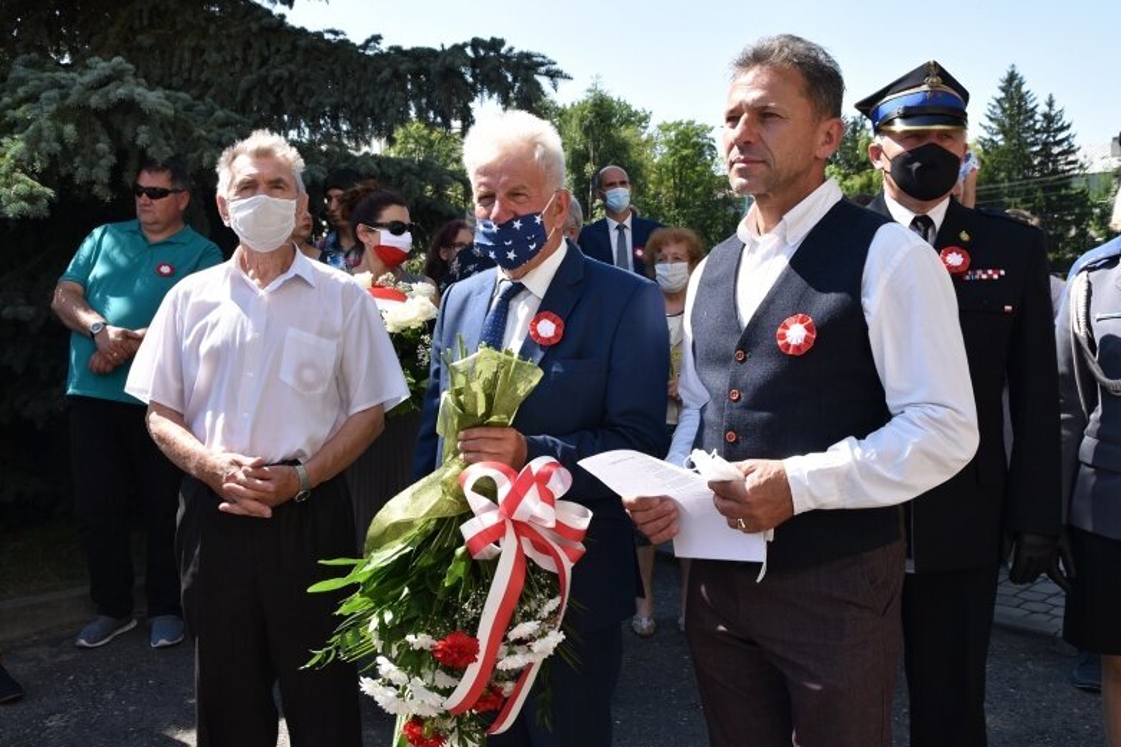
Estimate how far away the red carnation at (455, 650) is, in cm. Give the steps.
Endpoints: (432, 650), (478, 650)
True size ~ 10.3 cm
Size in the image = 478 - 432 = 46 px
Focal length ~ 980 px
Distance from the camera = focal length * true size / size in the image = 980 * 10.3 / 46 = 219.4 cm
